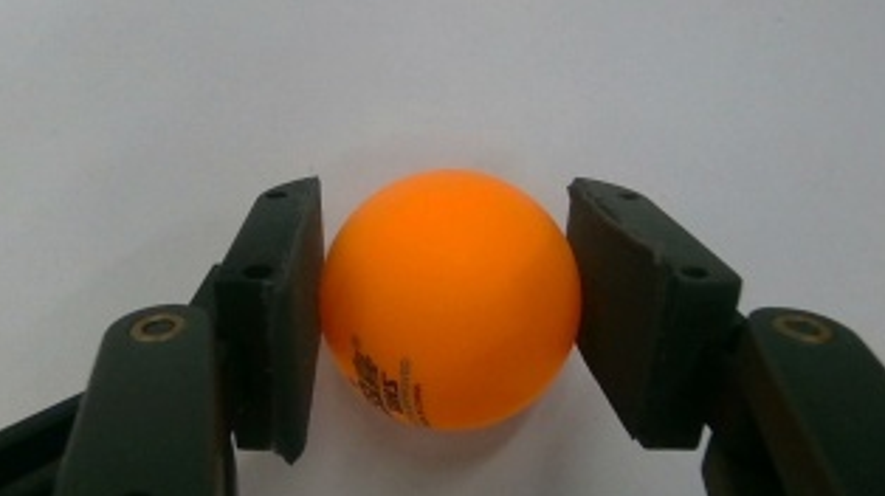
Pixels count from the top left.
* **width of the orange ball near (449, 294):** 3.9cm
